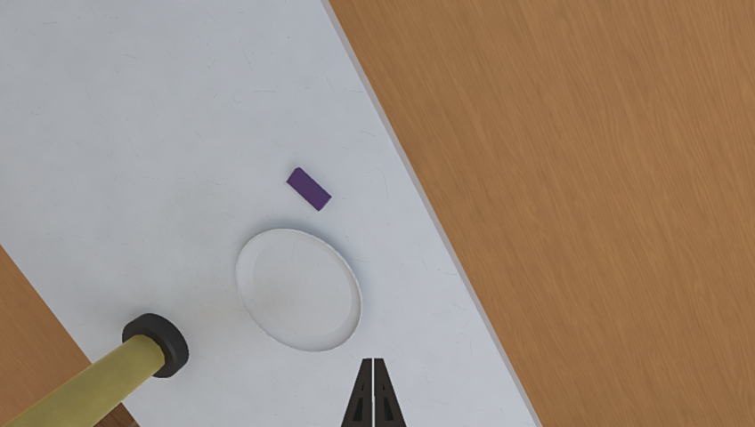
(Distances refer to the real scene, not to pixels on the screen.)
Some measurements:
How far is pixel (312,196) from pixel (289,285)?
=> 4 inches
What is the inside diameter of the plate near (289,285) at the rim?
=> 6 inches
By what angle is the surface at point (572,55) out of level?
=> 0 deg
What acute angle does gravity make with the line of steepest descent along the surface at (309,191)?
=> 89 deg
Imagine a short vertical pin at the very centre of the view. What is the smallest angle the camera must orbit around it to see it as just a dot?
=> 23 deg
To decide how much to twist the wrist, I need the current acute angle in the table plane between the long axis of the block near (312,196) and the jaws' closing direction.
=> 40 deg
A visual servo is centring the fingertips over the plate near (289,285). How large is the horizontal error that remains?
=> 5 inches
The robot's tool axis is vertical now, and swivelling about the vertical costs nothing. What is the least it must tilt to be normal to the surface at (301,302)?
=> 0 deg
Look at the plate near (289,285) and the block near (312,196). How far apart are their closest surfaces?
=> 1 inch
